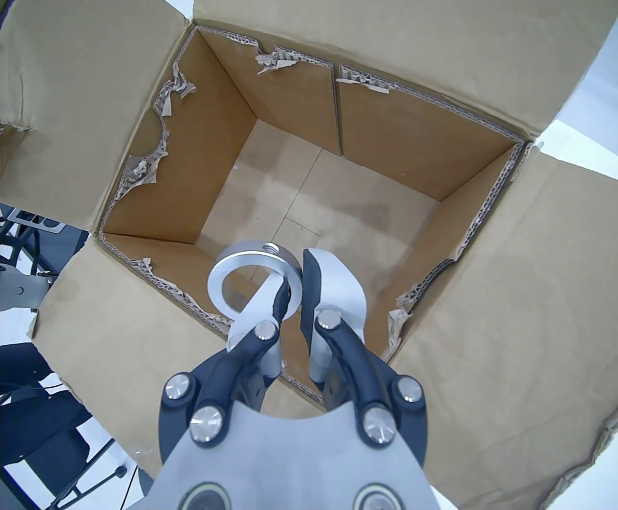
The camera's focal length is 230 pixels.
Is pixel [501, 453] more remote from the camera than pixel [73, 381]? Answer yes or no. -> No.
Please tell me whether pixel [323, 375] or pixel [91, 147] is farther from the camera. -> Pixel [91, 147].
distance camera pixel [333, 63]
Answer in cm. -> 17.7cm.
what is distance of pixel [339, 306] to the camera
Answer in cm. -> 9.2cm.
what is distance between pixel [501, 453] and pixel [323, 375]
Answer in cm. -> 13.8cm.
